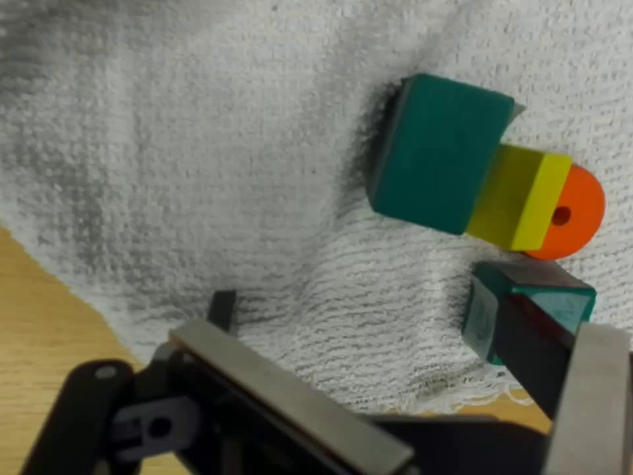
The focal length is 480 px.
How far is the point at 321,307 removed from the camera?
0.181 meters

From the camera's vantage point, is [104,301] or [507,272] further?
[507,272]

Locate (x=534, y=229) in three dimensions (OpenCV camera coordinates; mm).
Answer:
(70, -2, 164)

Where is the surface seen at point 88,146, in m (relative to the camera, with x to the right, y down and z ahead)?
(-0.068, -0.027, 0.140)

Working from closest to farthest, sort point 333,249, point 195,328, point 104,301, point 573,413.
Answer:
point 573,413 → point 195,328 → point 104,301 → point 333,249

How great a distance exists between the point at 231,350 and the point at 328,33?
0.102 metres

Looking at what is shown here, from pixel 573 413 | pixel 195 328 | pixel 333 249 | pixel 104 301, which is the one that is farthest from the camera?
pixel 333 249

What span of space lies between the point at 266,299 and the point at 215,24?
9.1 cm

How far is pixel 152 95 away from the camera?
14.5cm

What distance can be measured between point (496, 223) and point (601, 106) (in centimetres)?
6.0

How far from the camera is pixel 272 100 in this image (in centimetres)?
15.3

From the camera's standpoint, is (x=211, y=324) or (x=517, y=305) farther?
(x=517, y=305)

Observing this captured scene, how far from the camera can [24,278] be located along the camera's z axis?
0.162 m

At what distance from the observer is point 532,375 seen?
0.145m

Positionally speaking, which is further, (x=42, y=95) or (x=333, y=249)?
(x=333, y=249)

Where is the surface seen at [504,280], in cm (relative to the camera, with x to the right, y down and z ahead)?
(6.4, 1.5, 17.1)

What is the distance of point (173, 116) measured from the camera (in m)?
0.148

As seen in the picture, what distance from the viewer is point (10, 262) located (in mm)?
159

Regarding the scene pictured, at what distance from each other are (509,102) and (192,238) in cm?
10.5

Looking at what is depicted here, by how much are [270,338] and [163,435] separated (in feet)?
0.234

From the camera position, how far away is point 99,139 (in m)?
0.141

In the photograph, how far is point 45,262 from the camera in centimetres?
14.0

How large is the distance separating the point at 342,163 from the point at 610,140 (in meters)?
0.102
